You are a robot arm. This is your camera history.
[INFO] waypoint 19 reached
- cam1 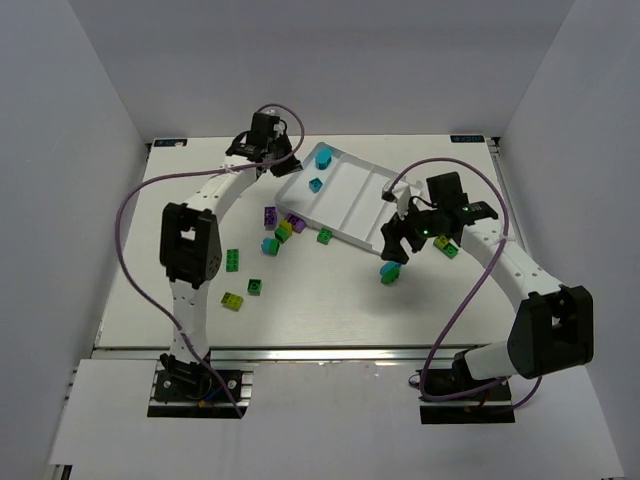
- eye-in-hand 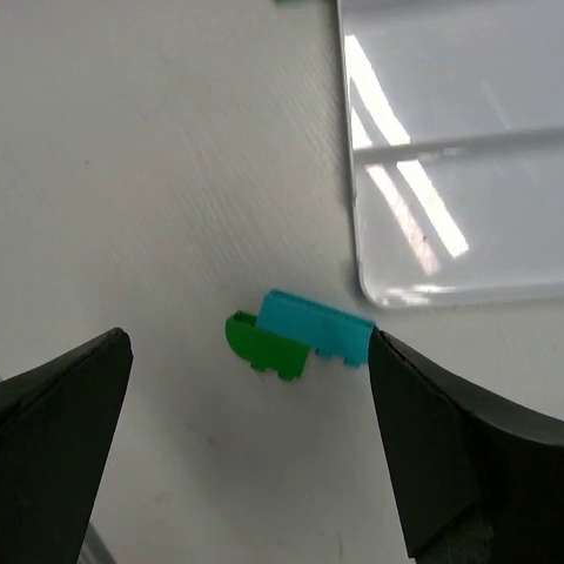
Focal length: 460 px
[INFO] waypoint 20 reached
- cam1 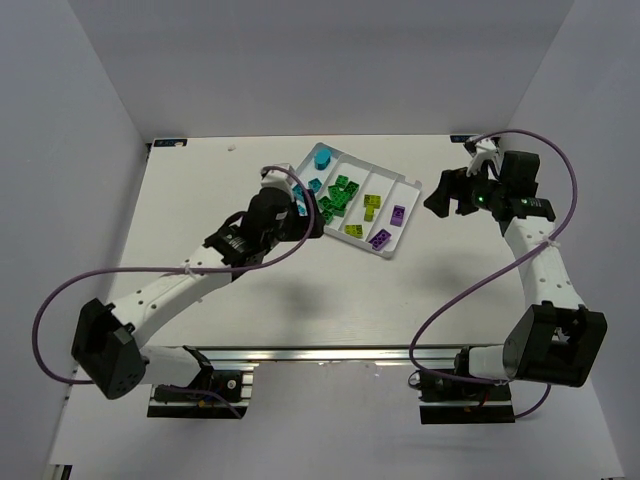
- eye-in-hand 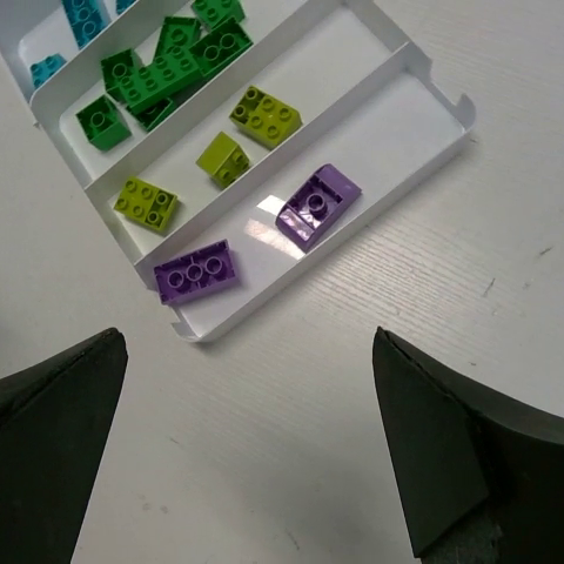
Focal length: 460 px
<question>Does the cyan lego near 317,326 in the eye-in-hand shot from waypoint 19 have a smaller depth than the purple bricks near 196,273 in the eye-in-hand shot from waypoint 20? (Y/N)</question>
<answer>Y</answer>
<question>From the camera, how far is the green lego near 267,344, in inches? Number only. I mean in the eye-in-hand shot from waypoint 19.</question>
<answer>9.7</answer>
